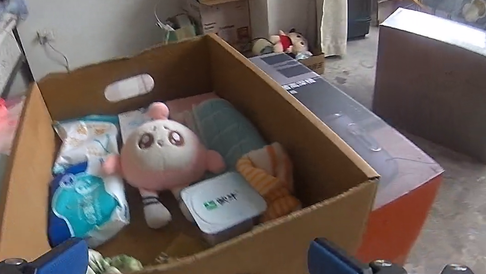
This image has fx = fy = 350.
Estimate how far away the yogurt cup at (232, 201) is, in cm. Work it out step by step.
True span ≈ 6.2 cm
Edges: (194, 220), (255, 190)
Span in pixels = √((255 - 194)² + (220 - 190)²) = 68 px
Depth = focal length × true span / span in pixels = 350 × 6.2 / 68 = 31.9 cm
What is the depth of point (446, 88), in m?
0.944
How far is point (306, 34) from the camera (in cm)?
171.0
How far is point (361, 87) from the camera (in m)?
1.499
